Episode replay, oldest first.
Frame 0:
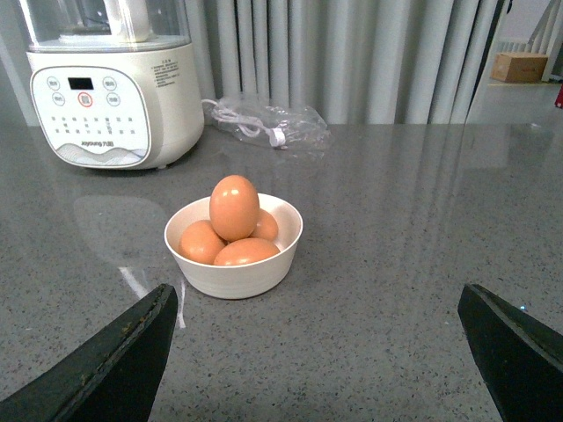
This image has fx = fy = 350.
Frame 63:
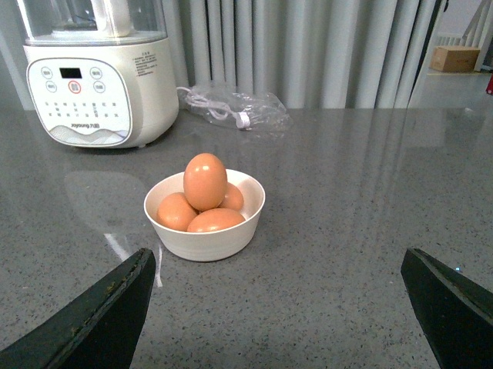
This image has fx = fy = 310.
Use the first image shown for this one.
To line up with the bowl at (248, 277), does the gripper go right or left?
left
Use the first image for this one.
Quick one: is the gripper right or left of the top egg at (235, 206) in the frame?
right
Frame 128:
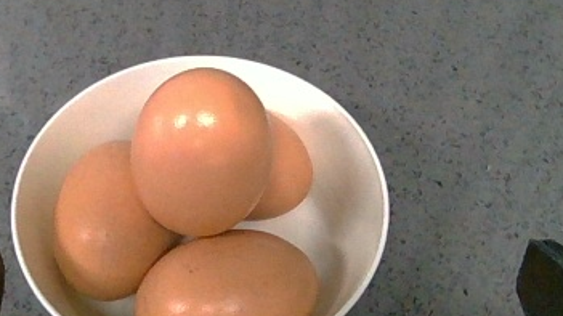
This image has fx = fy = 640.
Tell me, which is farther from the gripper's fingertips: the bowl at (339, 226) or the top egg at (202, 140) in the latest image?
the bowl
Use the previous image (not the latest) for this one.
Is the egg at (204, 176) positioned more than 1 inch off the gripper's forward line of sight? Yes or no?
yes
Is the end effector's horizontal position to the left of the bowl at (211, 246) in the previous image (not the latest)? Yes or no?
no
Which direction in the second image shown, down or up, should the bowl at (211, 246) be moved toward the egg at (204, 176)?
up
